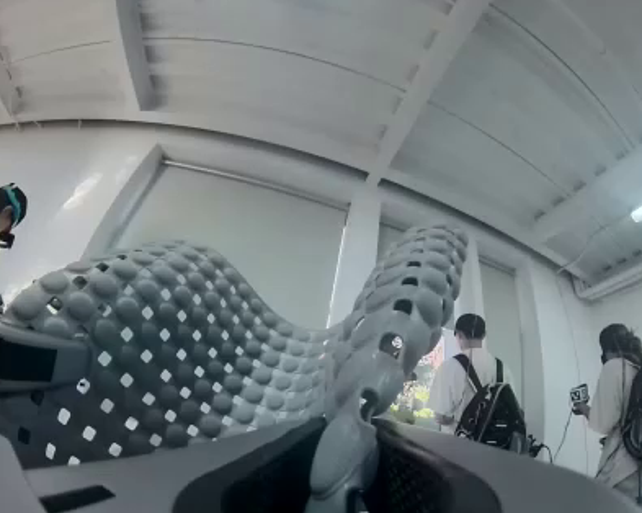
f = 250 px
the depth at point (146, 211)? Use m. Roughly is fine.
1.5 m
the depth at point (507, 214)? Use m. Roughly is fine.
1.9 m
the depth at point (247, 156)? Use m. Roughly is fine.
1.6 m
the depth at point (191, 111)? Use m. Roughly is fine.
1.6 m
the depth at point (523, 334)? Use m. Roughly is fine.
1.7 m
